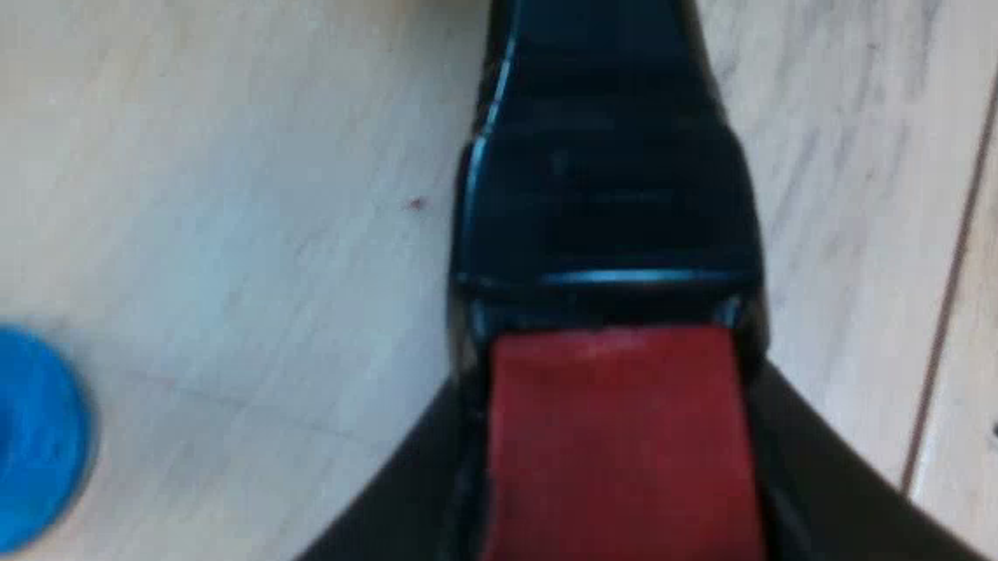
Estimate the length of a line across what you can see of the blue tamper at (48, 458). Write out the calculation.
Real size ≈ 3.8 cm
Edge pixels: (48, 343), (48, 530)
Apparent size = 530 - 343 = 187 px
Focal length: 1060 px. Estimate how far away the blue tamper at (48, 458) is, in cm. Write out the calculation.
Distance = focal length × real size / apparent size = 1060 × 3.8 / 187 = 21.5 cm
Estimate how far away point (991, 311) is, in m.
0.245
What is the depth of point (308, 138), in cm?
25.3
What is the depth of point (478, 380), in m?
0.090
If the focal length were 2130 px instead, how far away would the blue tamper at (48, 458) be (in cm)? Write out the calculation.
Distance = focal length × real size / apparent size = 2130 × 3.8 / 187 = 43.3 cm
